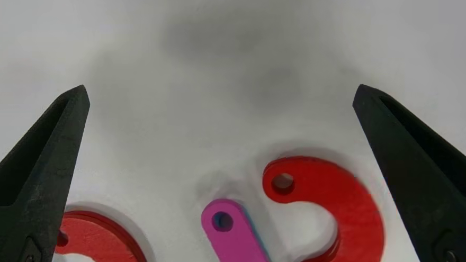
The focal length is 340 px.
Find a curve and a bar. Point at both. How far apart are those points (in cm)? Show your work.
Curve: pixel (359, 226), depth: about 14.4 cm
Bar: pixel (238, 246), depth: about 15.2 cm
Difference in the image plane: about 5.2 cm
Depth difference = 15.2 - 14.4 = 0.8 cm
Straight-line distance = sqrt(difference in the image plane^2 + depth difference^2) = sqrt(5.2^2 + 0.8^2) = 5.3 cm
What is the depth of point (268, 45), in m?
0.147
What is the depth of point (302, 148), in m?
0.151
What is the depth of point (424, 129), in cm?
9.2
